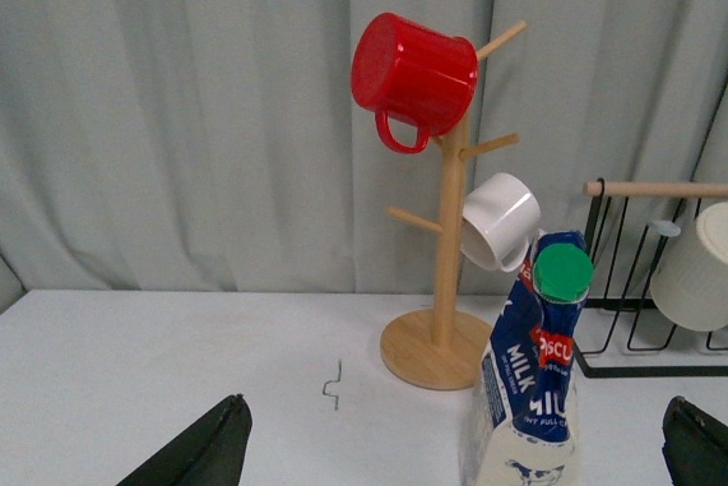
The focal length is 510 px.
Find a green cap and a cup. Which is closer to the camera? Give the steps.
Green cap: pixel (562, 272), depth ≈ 26.9 cm
Cup: pixel (413, 75), depth ≈ 34.7 cm
Compare the depths: 26.9 < 34.7
Closer to the camera: green cap
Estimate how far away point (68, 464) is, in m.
0.41
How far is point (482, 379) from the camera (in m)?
0.37
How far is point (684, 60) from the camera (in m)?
0.46
